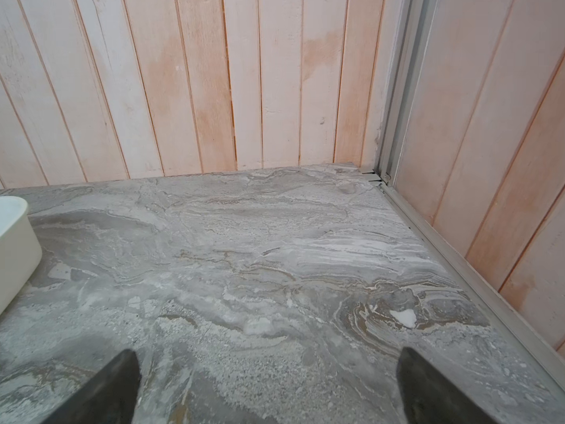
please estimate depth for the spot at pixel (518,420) Approximately 18.4 centimeters.
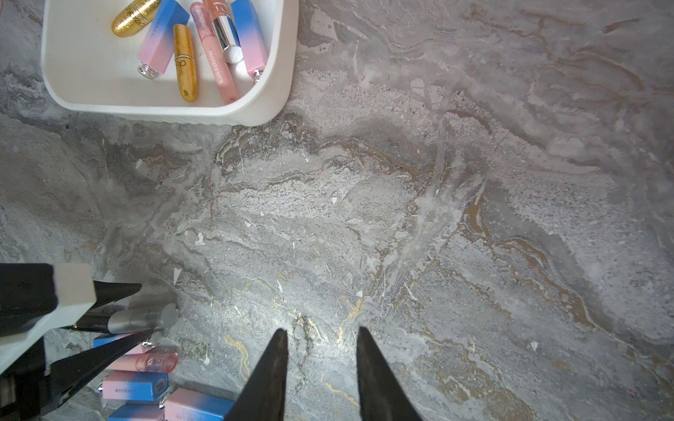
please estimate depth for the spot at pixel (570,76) Approximately 19.0 centimeters.
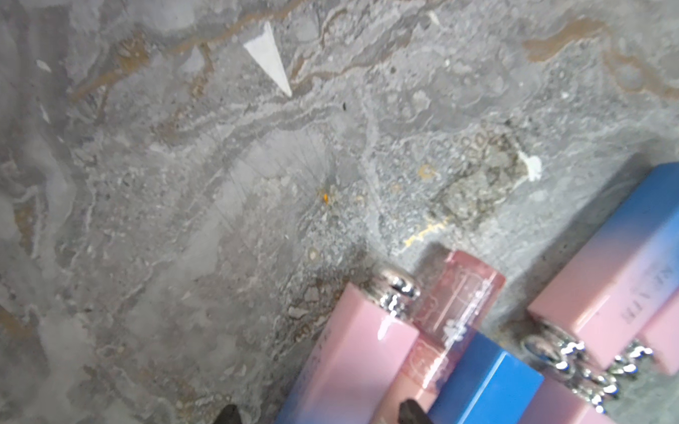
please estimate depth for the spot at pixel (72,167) Approximately 9.0 centimeters.
